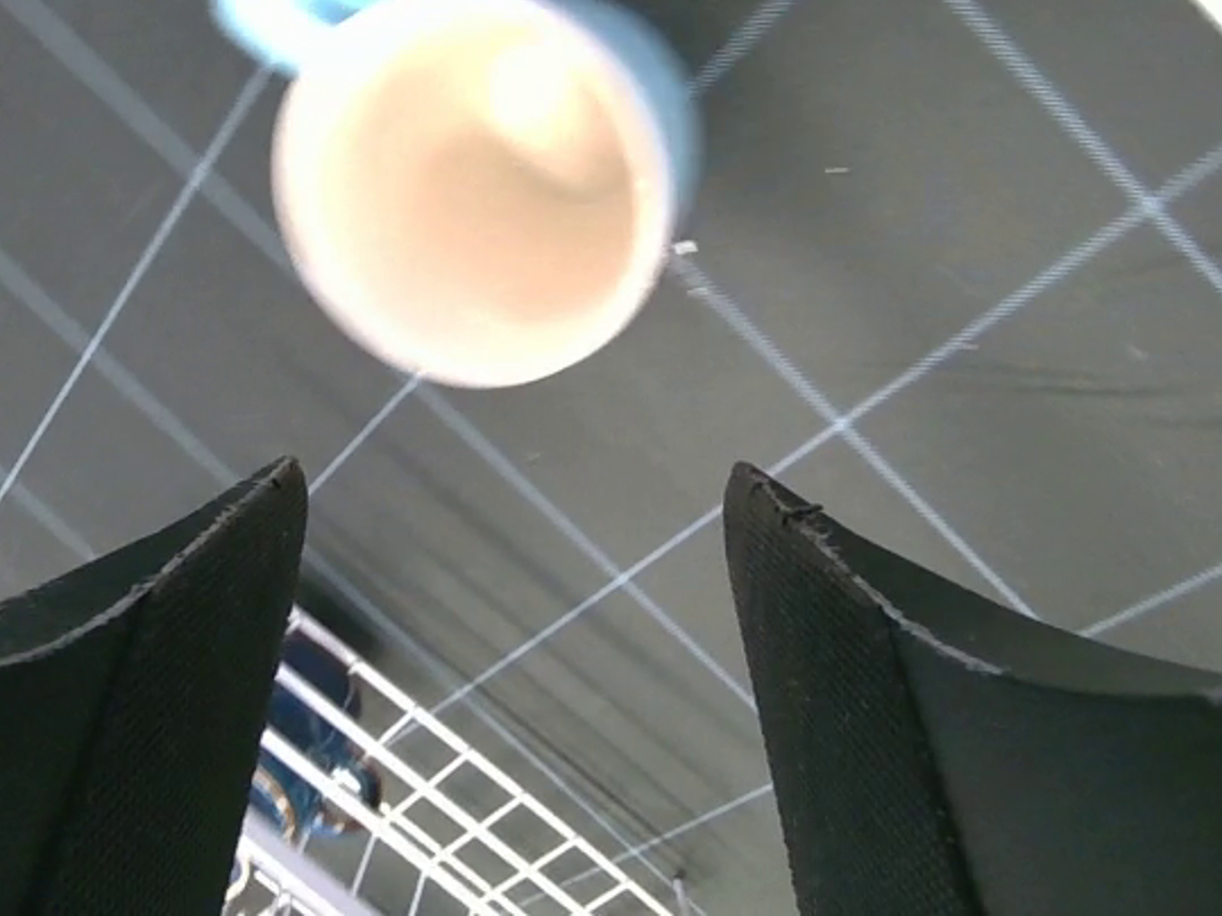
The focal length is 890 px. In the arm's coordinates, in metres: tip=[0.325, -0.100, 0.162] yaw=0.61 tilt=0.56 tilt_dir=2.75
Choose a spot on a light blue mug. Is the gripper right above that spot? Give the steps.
Light blue mug: at (488, 139)
Where the gripper would land: (675, 250)
Error right in the picture: about -0.056 m
Error up in the picture: about 0.034 m
Picture right, in the arm's axes = (cos(yaw), sin(yaw)) = (cos(0.61), sin(0.61)) = (0.820, 0.573)
Picture up, in the arm's axes = (-sin(yaw), cos(yaw)) = (-0.573, 0.820)
Move = error right * picture right + error up * picture up = -0.056 * (0.820, 0.573) + 0.034 * (-0.573, 0.820) = (-0.065, -0.004) m
Target = tip + move = (0.325, -0.100) + (-0.065, -0.004) = (0.260, -0.104) m
Length of the move = sqrt((-0.065)^2 + (-0.004)^2) = 0.065 m
Lined up (within 0.02 m)? 0.065 >= 0.02, so no
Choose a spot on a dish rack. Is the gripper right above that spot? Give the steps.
Dish rack: at (459, 837)
Where the gripper would land: (675, 250)
Error right in the picture: about -0.084 m
Error up in the picture: about -0.303 m
Picture right, in the arm's axes = (cos(yaw), sin(yaw)) = (cos(0.61), sin(0.61)) = (0.820, 0.573)
Picture up, in the arm's axes = (-sin(yaw), cos(yaw)) = (-0.573, 0.820)
Move = error right * picture right + error up * picture up = -0.084 * (0.820, 0.573) + (-0.303) * (-0.573, 0.820) = (0.105, -0.297) m
Target = tip + move = (0.325, -0.100) + (0.105, -0.297) = (0.430, -0.397) m
Length of the move = sqrt(0.105^2 + (-0.297)^2) = 0.315 m
Lined up (within 0.02 m)? 0.315 >= 0.02, so no
